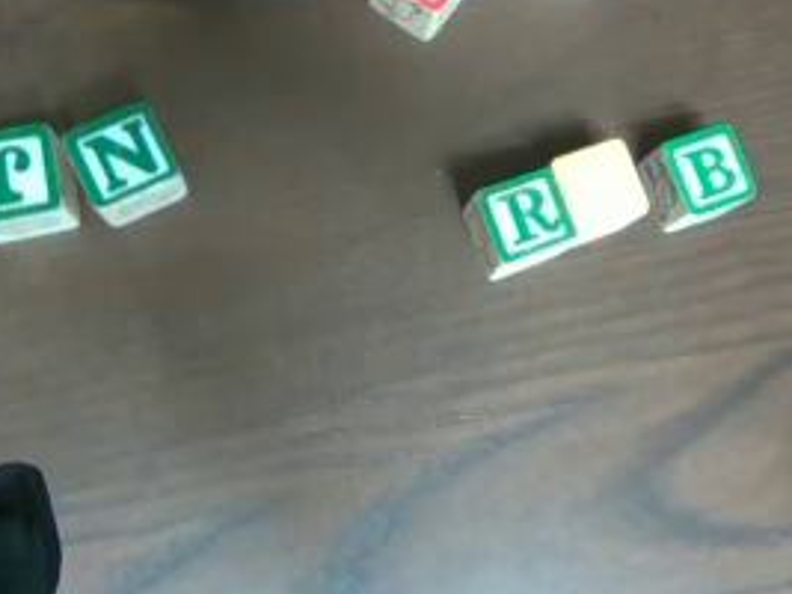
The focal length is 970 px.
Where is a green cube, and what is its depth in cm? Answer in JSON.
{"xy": [134, 182], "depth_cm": 31.5}
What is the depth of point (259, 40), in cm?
36.7
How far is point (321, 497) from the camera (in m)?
0.332
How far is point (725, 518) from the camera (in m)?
0.359
